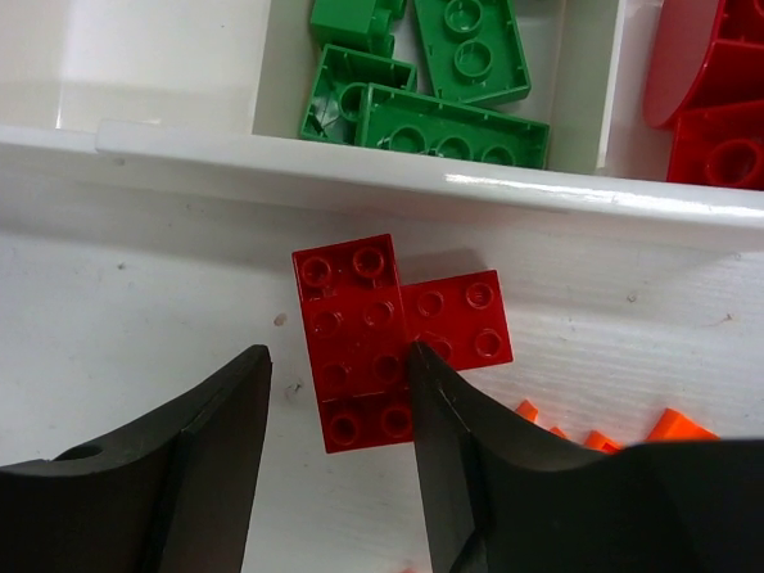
Are you pointing at the white tray at pixel (x=329, y=170) closely enough that the miss is under 0.04 metres?
=> no
